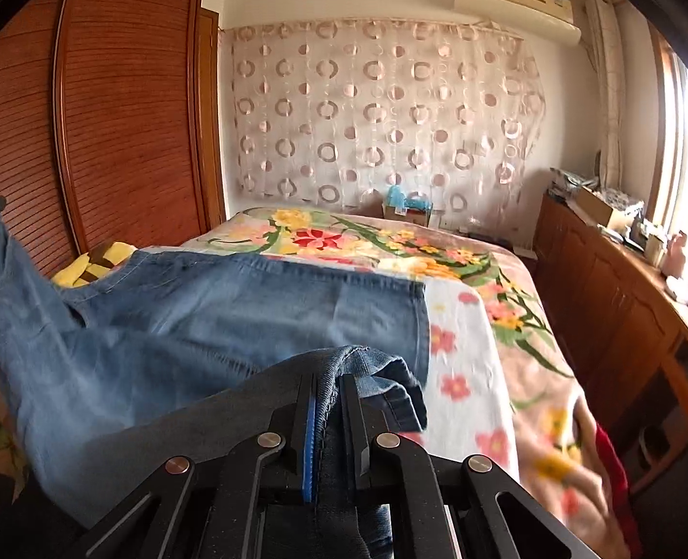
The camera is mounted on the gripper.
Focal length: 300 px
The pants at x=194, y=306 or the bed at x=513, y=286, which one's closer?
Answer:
pants
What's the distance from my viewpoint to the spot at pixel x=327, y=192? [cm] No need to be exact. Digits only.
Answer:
214
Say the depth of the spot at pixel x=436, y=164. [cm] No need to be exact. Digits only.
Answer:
188
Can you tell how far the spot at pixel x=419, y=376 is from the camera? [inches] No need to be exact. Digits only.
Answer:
12
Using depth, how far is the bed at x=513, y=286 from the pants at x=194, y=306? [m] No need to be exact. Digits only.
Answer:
1.08
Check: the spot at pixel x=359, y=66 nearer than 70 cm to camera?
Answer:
No.
